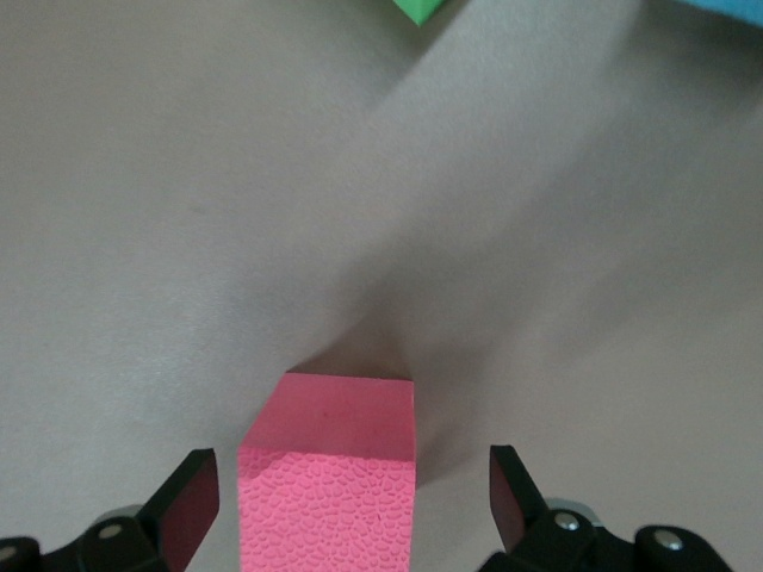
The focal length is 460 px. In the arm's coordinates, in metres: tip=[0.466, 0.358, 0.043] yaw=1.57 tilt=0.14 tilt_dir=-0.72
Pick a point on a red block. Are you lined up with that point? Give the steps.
Red block: pixel (329, 472)
Where the gripper would land: (354, 455)
Offset right in the picture ≈ -0.005 m
Offset up in the picture ≈ 0.007 m (measured parallel to the ground, though from here the point appears below the landing spot)
Picture right, in the arm's axes = (cos(yaw), sin(yaw)) = (cos(1.57), sin(1.57)) = (0.001, 1.000)
Picture up, in the arm's axes = (-sin(yaw), cos(yaw)) = (-1.000, 0.001)
Move = offset right × picture right + offset up × picture up = -0.005 × (0.001, 1.000) + 0.007 × (-1.000, 0.001) = (-0.007, -0.005) m
Goal = tip + move = (0.466, 0.358) + (-0.007, -0.005) = (0.459, 0.353) m
Distance to move = √((-0.007)² + (-0.005)²) = 0.009 m
Lined up (within 0.02 m)? 0.009 < 0.02, so yes
